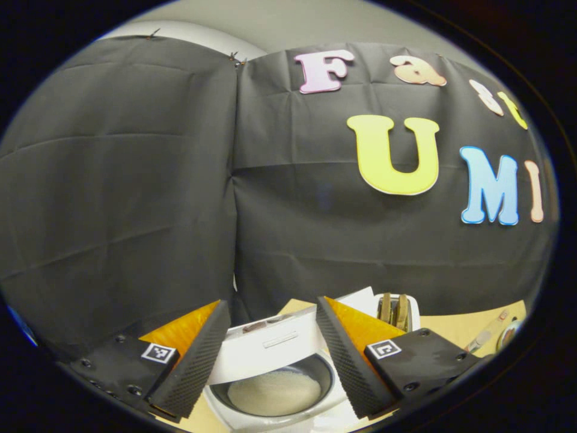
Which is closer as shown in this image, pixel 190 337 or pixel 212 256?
pixel 190 337

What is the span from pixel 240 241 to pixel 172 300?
0.443 meters

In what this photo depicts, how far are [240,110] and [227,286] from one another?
101.7 cm

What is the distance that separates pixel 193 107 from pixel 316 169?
0.611m

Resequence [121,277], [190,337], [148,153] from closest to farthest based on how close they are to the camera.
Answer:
[190,337], [121,277], [148,153]

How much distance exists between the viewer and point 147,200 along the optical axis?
1.749ft

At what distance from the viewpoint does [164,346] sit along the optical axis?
62 mm

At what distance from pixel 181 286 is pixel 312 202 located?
65.1cm

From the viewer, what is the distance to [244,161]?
2.702ft

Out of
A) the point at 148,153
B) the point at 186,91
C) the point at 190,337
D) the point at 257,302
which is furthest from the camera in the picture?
the point at 257,302

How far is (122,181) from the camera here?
0.440 metres

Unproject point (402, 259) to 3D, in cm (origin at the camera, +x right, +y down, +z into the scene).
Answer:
(41.7, 17.2, 59.3)

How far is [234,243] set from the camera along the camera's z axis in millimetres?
889

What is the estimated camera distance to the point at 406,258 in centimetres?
58.5

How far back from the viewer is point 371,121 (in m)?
0.569

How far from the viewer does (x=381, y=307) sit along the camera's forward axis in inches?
15.47

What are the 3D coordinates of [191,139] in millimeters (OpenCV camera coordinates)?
(-389, -365, 656)

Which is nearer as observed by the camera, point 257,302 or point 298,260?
point 298,260

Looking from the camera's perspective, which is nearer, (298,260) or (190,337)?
(190,337)

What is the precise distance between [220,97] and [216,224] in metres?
0.723

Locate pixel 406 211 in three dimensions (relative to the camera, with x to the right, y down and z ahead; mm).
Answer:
(403, -20, 568)

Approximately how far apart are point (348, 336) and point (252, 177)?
79.6cm

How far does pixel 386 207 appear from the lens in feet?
1.958
